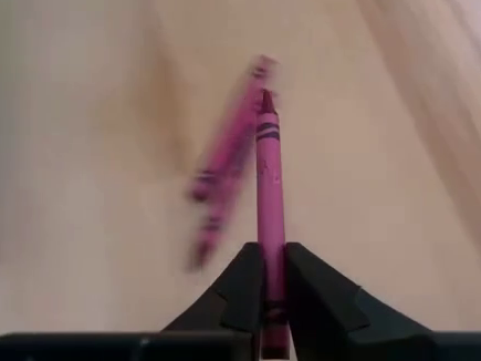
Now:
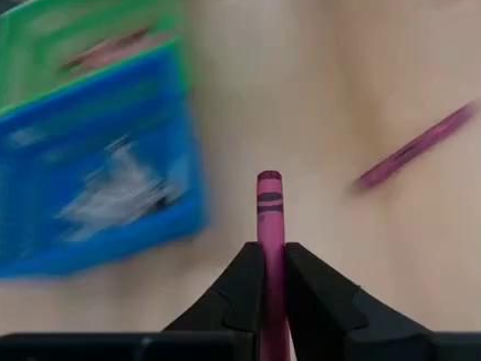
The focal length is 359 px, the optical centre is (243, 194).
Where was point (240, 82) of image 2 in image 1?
[20, 16]
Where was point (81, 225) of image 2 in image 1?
out of view
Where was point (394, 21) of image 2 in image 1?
out of view
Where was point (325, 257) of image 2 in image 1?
[107, 237]
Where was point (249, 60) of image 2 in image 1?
out of view
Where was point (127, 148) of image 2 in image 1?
out of view
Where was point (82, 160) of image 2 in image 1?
out of view
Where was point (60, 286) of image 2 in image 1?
out of view
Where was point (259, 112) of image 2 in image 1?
[41, 54]
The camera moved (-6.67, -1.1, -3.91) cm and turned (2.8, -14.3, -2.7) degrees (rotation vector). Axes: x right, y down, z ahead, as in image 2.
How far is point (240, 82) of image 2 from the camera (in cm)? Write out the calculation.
Same point in image 1: (20, 16)
Lens distortion: small
Without the rotation = (20, 16) rotated by (-2.8, 14.3, 2.7) degrees = (140, 48)
Disparity in x = 140 - 240 = -100 px
Pixels from centre = 140 - 243 = -103 px
Depth = (focal length * move right - pixels from centre * move ahead) / disparity = (359 * (-6.67) - (-103) * (-3.91)) / (-100) = (-2394.53 - 402.73) / (-100) = -2797.26 / (-100) = 28.0 cm
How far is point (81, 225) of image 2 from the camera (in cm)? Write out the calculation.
Same point in image 1: out of view, so can't triangulate
Estimated depth ≈ 24.4 cm
